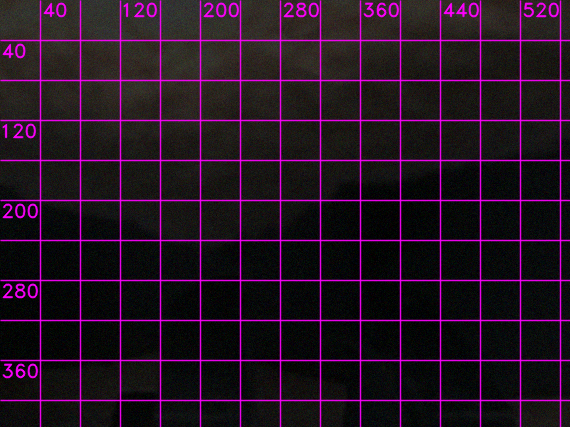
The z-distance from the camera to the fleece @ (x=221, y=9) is 0.068 metres.
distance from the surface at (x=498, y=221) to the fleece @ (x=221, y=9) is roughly 0.042 metres
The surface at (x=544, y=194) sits 0.089 metres from the camera.
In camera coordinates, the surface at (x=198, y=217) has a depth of 0.076 metres.
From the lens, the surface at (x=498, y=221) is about 0.093 metres away.
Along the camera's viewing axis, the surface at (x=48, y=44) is 0.067 metres out.
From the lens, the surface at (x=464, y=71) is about 0.066 metres away.
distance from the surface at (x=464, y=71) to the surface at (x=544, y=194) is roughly 0.028 metres
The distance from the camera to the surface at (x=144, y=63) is 0.068 metres.
